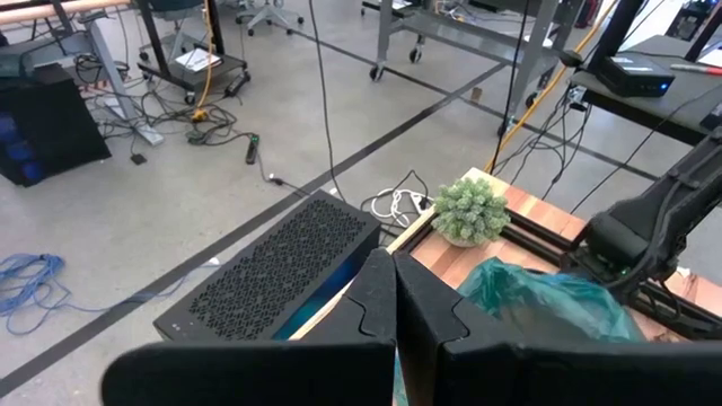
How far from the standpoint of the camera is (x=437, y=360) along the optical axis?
6.3cm

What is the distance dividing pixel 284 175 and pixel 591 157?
6.681ft

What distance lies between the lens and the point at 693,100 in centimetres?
83.2

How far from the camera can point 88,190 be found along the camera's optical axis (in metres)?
1.957

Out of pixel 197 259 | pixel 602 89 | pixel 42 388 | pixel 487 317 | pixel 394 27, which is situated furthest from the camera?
pixel 394 27

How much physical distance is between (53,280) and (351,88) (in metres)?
2.297

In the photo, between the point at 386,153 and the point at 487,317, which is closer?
the point at 487,317

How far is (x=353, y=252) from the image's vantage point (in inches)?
40.80

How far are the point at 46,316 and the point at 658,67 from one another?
216.9 cm

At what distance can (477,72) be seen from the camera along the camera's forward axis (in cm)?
337.6

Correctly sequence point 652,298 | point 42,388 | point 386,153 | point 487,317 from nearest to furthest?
point 487,317 → point 652,298 → point 42,388 → point 386,153

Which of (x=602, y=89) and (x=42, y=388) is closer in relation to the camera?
(x=602, y=89)

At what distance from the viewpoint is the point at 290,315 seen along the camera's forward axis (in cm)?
87.0

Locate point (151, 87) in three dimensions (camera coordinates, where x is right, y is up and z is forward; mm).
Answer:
(-1608, 903, 2744)

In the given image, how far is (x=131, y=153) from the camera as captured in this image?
7.239 feet

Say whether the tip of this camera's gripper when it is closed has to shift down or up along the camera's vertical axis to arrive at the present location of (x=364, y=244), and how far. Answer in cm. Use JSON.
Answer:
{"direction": "down", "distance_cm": 9.2}

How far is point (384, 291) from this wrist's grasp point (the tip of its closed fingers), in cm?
3.3

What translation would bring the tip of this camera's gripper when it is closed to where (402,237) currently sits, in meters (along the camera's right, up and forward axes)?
(0.072, -0.047, 0.676)

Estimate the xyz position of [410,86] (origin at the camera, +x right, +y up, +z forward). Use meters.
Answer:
(0.392, 1.020, 3.094)

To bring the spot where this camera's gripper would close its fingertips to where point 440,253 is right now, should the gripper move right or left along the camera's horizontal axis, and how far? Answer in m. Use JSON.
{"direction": "right", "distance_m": 0.152}

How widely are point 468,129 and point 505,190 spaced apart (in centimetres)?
187.3

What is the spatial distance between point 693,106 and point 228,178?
199.2cm

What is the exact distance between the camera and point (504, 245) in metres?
0.803

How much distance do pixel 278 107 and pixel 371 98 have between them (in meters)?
0.734

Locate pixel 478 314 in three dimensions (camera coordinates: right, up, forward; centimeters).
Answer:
(2.1, -2.0, 6.8)

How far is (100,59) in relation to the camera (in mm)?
2020

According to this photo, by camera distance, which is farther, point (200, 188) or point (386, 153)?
point (386, 153)
